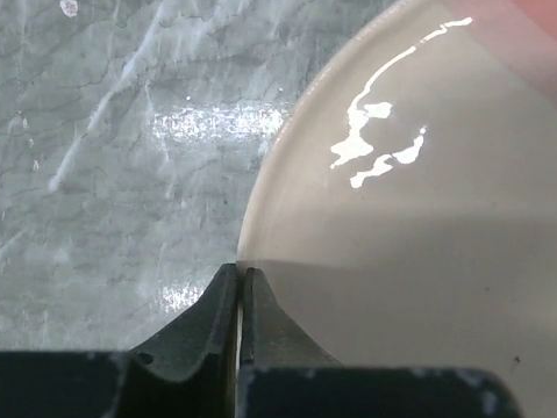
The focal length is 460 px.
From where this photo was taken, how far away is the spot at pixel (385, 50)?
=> 146 millimeters
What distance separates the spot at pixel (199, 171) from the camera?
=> 161 millimeters
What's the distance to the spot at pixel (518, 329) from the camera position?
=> 152 millimeters
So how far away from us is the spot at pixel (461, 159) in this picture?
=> 148 millimeters
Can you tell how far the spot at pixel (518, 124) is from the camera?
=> 143 millimeters
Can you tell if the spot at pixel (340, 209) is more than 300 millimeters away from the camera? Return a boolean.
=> false
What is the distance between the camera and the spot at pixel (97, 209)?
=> 170 millimeters
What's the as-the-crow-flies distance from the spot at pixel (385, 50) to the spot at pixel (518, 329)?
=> 102 millimeters
